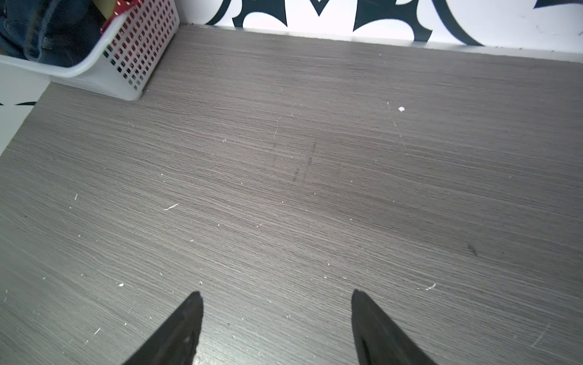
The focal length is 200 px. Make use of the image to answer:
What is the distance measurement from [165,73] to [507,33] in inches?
21.56

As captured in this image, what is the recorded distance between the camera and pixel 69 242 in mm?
318

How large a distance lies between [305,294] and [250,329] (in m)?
0.073

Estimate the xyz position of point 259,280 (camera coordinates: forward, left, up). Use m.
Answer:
(0.250, 0.024, -0.110)

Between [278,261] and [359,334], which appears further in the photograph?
[278,261]

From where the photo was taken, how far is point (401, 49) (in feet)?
1.039

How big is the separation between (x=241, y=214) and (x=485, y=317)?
282 mm

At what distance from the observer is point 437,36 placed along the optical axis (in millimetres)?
316

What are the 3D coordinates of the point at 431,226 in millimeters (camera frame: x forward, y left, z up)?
(235, -176, -45)

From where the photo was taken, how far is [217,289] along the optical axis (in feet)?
0.840

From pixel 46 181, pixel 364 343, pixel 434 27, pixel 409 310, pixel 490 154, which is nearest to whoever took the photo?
pixel 364 343

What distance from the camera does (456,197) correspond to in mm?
240

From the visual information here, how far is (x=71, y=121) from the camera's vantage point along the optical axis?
40.2cm

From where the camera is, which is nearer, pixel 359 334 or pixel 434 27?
pixel 359 334

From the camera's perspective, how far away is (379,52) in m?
0.322

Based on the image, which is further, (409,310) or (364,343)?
(409,310)

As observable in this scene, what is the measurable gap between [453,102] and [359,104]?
0.397 feet

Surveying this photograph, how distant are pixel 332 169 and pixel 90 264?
1.223ft

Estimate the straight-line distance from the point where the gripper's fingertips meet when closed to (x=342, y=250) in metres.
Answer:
0.170

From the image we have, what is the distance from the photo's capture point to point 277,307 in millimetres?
238

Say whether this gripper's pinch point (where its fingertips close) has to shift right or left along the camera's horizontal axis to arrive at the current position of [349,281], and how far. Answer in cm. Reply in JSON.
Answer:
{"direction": "right", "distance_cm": 8.1}

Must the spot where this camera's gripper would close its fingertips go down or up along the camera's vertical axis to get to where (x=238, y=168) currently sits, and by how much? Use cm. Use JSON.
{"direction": "up", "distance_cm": 7.3}

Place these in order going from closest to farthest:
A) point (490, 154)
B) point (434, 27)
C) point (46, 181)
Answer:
point (490, 154)
point (434, 27)
point (46, 181)

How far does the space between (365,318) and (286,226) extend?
187 millimetres

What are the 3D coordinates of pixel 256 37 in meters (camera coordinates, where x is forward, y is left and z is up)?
(0.381, 0.043, 0.256)

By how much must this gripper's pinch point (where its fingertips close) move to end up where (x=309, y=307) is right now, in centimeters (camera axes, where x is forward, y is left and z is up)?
(13.7, -3.6, -8.0)

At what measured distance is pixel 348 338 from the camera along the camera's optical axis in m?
0.216
